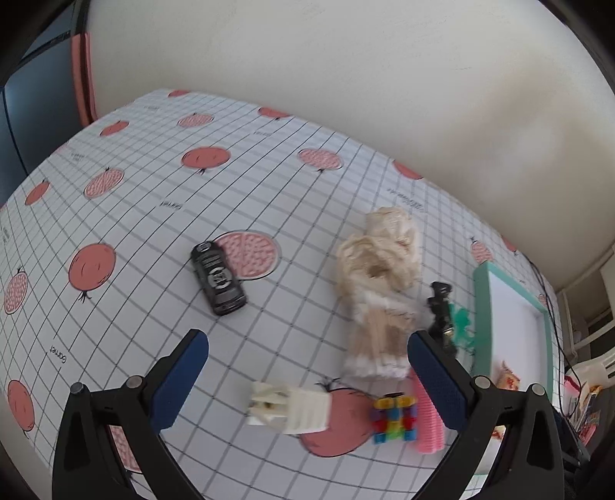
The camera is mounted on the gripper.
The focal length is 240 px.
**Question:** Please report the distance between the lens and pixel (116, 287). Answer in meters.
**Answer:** Roughly 0.173 m.

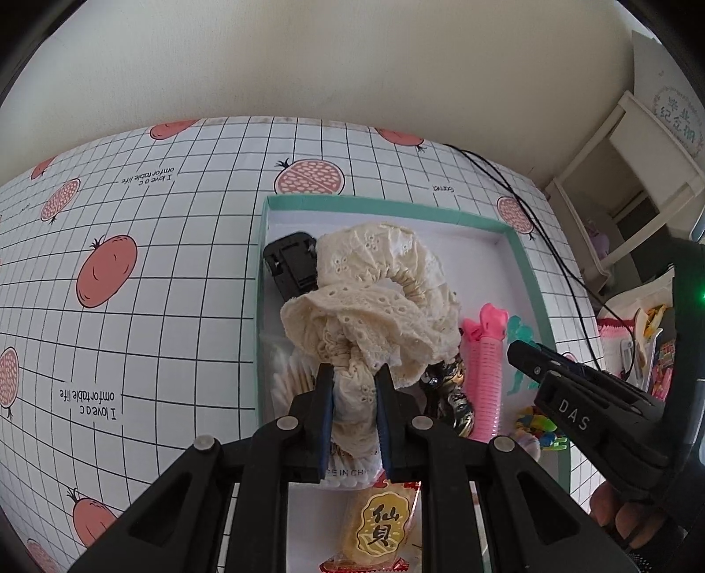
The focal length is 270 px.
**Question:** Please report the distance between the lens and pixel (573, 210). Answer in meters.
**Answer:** Roughly 0.347 m.

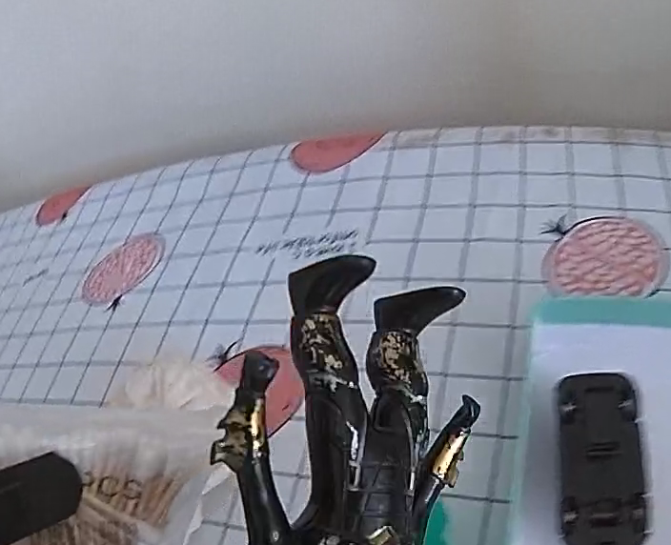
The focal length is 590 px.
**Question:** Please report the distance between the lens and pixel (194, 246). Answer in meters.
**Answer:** Roughly 0.403 m.

